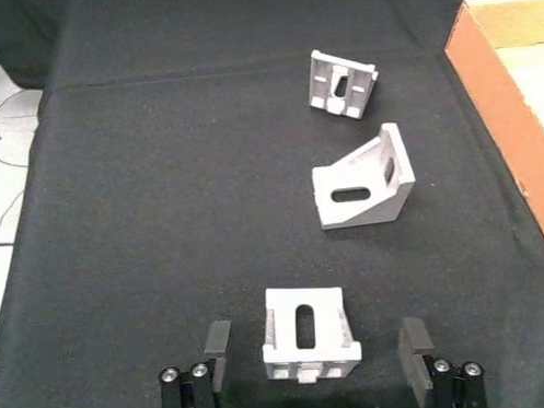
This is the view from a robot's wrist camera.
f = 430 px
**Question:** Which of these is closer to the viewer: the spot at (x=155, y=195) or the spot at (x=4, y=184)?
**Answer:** The spot at (x=155, y=195)

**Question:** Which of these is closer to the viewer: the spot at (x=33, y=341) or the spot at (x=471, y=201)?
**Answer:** The spot at (x=33, y=341)

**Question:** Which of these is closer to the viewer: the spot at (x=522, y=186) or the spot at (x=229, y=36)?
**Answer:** The spot at (x=522, y=186)

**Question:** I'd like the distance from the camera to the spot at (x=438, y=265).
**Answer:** Around 22 cm

